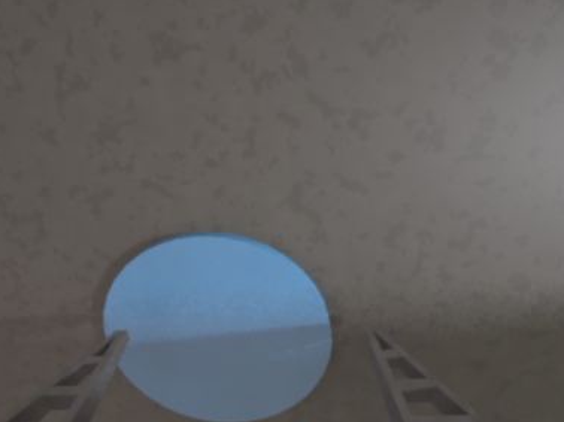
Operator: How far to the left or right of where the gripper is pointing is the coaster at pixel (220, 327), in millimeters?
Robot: left 10 millimeters
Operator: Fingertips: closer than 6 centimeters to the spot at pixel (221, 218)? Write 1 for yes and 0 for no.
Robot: 1
